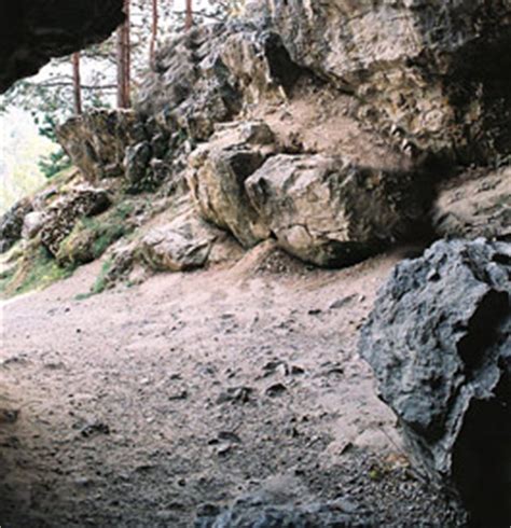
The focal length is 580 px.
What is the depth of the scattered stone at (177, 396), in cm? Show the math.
Edges: (168, 398), (188, 393)
Physical span ≈ 25.0 cm
Apparent span = √((188 - 168)² + (398 - 393)²) = 21 px
Depth = focal length · physical span / apparent span = 580 · 25.0 / 21 = 690.5 cm
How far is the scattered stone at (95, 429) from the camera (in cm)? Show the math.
Edges: (80, 432), (109, 428)
Physical span ≈ 31.7 cm
Apparent span = √((109 - 80)² + (432 - 428)²) = 29 px
Depth = focal length · physical span / apparent span = 580 · 31.7 / 29 = 634.0 cm
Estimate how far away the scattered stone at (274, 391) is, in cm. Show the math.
Edges: (265, 394), (285, 386)
Physical span ≈ 26.1 cm
Apparent span = √((285 - 265)² + (394 - 386)²) = 22 px
Depth = focal length · physical span / apparent span = 580 · 26.1 / 22 = 688.1 cm
